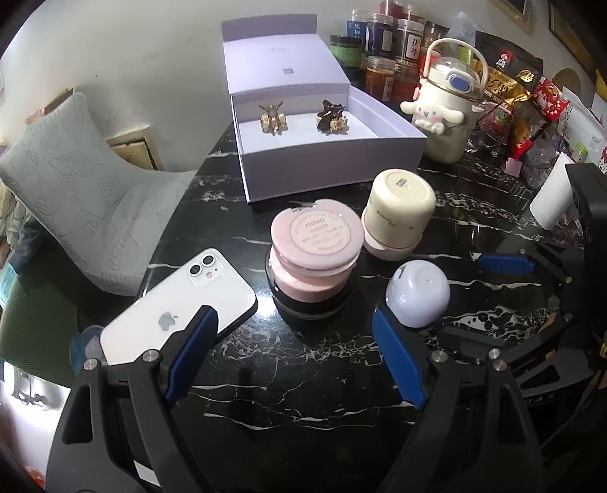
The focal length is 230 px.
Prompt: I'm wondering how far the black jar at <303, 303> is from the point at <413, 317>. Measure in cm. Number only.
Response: 7.8

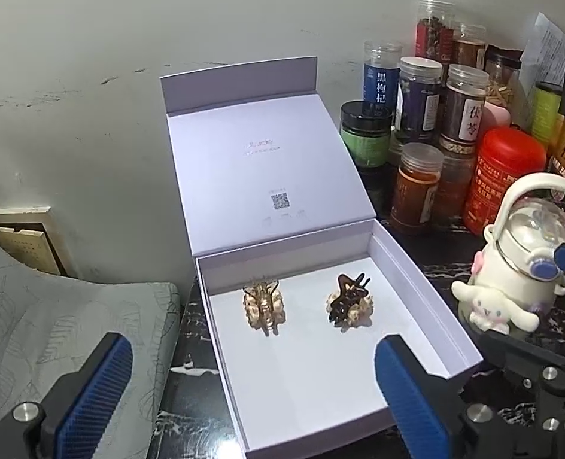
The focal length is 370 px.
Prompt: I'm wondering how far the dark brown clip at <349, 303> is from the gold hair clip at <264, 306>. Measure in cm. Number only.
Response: 9.0

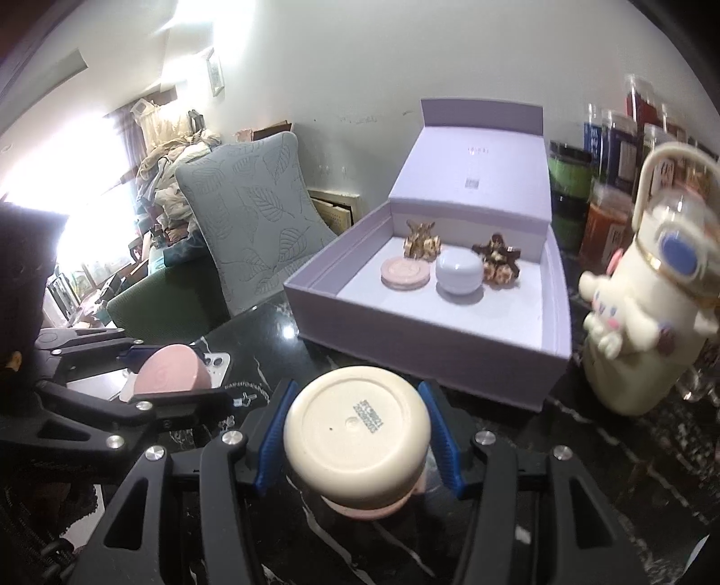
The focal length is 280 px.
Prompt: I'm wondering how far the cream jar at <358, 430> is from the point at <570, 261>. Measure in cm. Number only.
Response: 38.7

